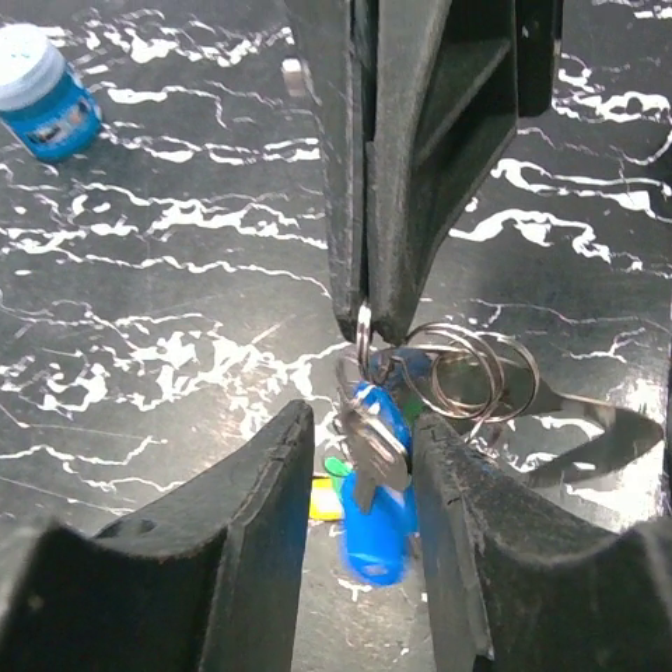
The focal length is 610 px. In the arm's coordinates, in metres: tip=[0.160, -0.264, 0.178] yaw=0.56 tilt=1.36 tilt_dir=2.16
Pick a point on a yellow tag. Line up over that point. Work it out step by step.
Yellow tag: at (325, 514)
Going straight down, the gripper lands at: (360, 413)
Gap right in the picture ≈ -0.045 m
Gap up in the picture ≈ 0.011 m (as if seen from straight overhead; perspective puts the point's pixel below the landing spot)
Picture right, in the arm's axes = (cos(yaw), sin(yaw)) = (cos(0.56), sin(0.56)) = (0.847, 0.531)
Picture up, in the arm's axes = (-sin(yaw), cos(yaw)) = (-0.531, 0.847)
Move = gap right × picture right + gap up × picture up = -0.045 × (0.847, 0.531) + 0.011 × (-0.531, 0.847) = (-0.044, -0.015) m
New position = tip + move = (0.160, -0.264) + (-0.044, -0.015) = (0.116, -0.279) m
Length of the move = √((-0.044)² + (-0.015)²) = 0.046 m
Lined up to begin with (within 0.02 m)? 0.046 ≥ 0.02, so no
